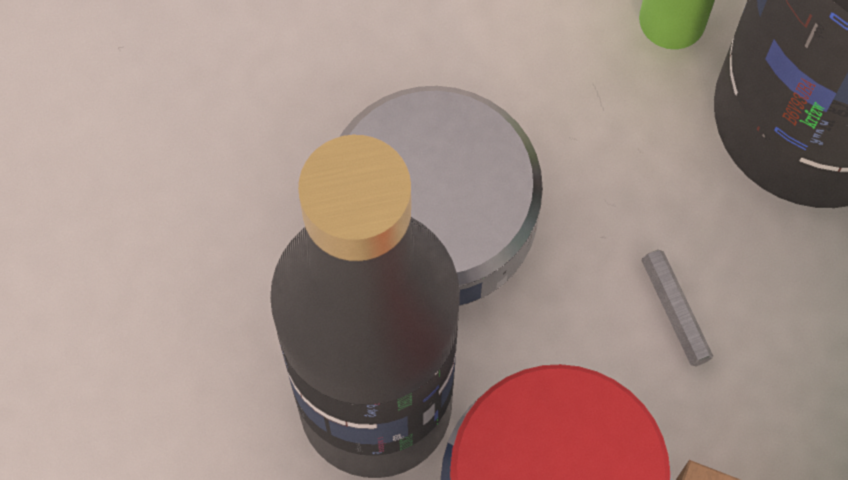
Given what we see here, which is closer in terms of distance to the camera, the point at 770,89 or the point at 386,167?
the point at 386,167

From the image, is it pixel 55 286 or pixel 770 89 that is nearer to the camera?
pixel 770 89

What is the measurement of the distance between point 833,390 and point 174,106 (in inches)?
11.47

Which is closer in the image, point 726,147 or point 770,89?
point 770,89

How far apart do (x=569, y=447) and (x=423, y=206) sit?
14.8cm

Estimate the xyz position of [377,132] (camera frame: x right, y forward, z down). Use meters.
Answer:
(-0.018, 0.677, -0.042)

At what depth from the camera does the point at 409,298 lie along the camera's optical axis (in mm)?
512

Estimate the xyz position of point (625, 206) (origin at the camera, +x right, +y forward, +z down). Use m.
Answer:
(0.082, 0.704, -0.014)

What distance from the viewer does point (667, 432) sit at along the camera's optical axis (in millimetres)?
672

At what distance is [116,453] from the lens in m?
0.67

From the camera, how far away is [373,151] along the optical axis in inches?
18.19

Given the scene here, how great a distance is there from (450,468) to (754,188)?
21.2 centimetres

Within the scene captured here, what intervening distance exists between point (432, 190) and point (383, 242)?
0.21 meters

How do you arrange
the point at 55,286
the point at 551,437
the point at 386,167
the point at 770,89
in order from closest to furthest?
1. the point at 386,167
2. the point at 551,437
3. the point at 770,89
4. the point at 55,286

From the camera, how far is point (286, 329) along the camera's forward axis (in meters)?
0.54

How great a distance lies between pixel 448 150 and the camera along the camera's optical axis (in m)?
0.67

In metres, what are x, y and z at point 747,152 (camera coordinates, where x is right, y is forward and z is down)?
(0.130, 0.693, -0.035)

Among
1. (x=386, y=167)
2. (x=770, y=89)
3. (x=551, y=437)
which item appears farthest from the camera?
(x=770, y=89)

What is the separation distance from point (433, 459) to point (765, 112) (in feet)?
0.60

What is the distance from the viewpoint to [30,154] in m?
0.71

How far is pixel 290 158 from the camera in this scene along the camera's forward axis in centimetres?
71.1

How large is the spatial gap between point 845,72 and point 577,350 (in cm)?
16.0

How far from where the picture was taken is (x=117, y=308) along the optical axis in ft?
2.26
